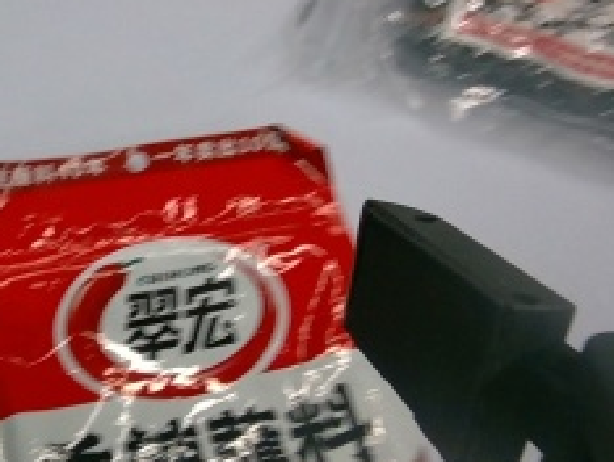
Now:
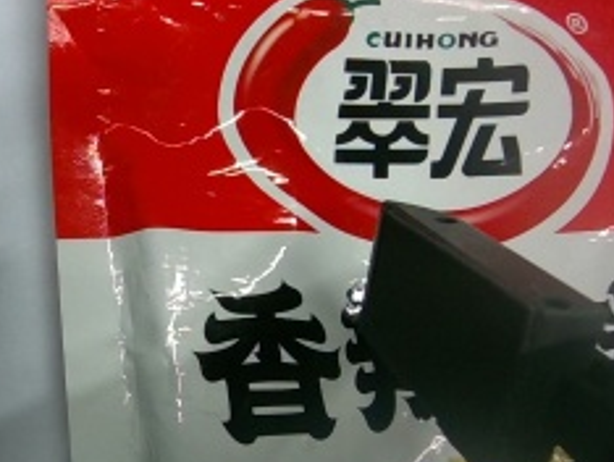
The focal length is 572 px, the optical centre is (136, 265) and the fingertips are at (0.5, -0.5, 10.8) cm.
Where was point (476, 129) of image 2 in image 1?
[209, 320]
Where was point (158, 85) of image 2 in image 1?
[20, 332]
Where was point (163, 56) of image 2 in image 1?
[21, 316]
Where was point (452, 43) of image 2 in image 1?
[188, 274]
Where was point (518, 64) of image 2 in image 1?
[227, 278]
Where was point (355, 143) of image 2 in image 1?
[137, 341]
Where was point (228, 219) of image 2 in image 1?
[60, 400]
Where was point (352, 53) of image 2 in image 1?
[131, 291]
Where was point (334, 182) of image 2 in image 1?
[125, 367]
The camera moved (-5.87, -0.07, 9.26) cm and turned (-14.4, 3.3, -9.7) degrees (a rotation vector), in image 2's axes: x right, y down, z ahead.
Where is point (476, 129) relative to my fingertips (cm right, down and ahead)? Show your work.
Same point in image 1: (209, 320)
Lens distortion: small
With the camera's turn undone = (209, 320) rotated by (14.4, -3.3, 9.7) degrees = (178, 185)
Disparity in x = 178 - 476 = -298 px
Pixels from centre = 178 - 136 = 42 px
Depth = (focal length * move right - pixels from centre * move ahead) / disparity = (572 * (-5.87) - 42 * 9.26) / (-298) = (-3357.64 - 388.92) / (-298) = -3746.56 / (-298) = 12.6 cm
Right of the camera = (x - centre x) * depth / focal length = (476 - 136) * 12.6 / 572 = 7.5 cm
Down from the camera = (y - centre y) * depth / focal length = (129 - 265) * 12.6 / 572 = -3.0 cm
From the fingertips = (right, down, depth) - fingertips = (7.5, -3.0, 12.6) - (0.5, -0.5, 10.8) = (7.0, -2.5, 1.8) cm
Between the fingers? no
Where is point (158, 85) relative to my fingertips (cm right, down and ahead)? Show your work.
Same point in image 1: (20, 332)
Lens distortion: small
With the camera's turn undone = (20, 332) rotated by (14.4, -3.3, 9.7) degrees = (-13, 164)
Disparity in x = -13 - 158 = -171 px
Pixels from centre = -13 - 136 = -149 px
Depth = (focal length * move right - pixels from centre * move ahead) / disparity = (572 * (-5.87) - (-149) * 9.26) / (-171) = (-3357.64 - (-1379.74)) / (-171) = -1977.9 / (-171) = 11.6 cm
Right of the camera = (x - centre x) * depth / focal length = (158 - 136) * 11.6 / 572 = 0.4 cm
Down from the camera = (y - centre y) * depth / focal length = (85 - 265) * 11.6 / 572 = -3.7 cm
From the fingertips = (right, down, depth) - fingertips = (0.4, -3.7, 11.6) - (0.5, -0.5, 10.8) = (-0.1, -3.2, 0.8) cm
Between the fingers? no
